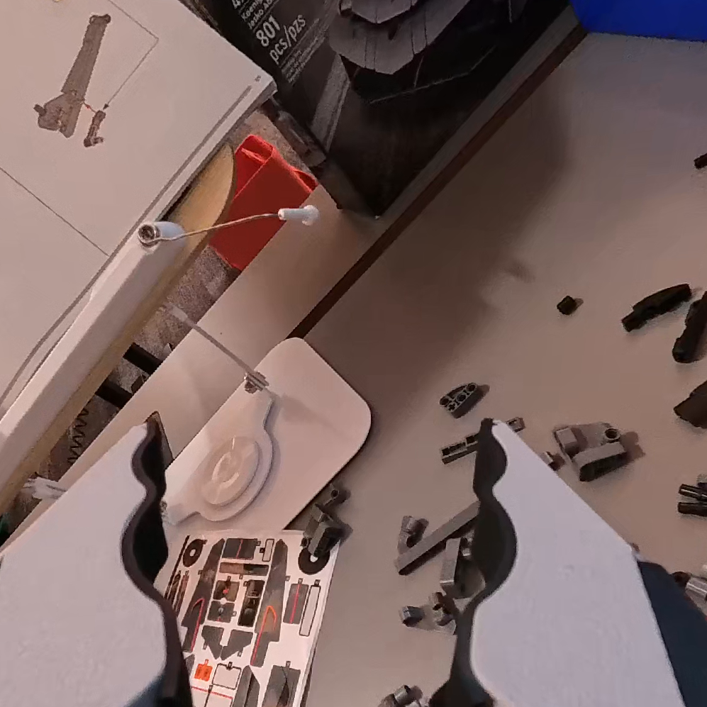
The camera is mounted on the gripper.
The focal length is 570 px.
The direct distance between the table @ x=562, y=184 and the point at x=199, y=536 works out to 0.358 m.
Looking through the camera, the point at x=243, y=90 is about 0.345 m away.
Relative to the point at x=67, y=118, the table @ x=562, y=184 is further back by 0.080 m.
The segment joining the point at x=656, y=400 and the point at x=571, y=282 has a length of 0.100 m.
